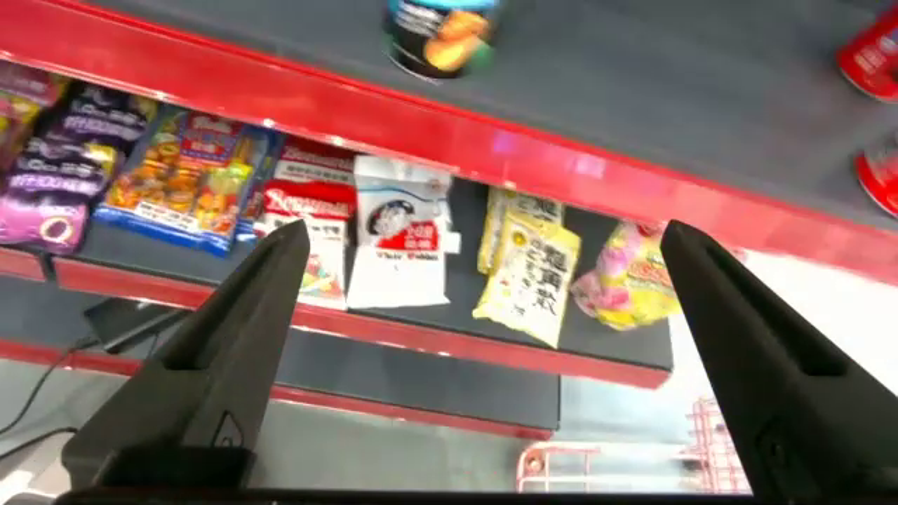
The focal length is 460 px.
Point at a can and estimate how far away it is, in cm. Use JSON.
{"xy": [441, 28], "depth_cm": 23.8}
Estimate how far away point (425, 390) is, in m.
0.985
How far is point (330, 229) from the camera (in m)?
0.624
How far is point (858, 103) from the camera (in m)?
0.401
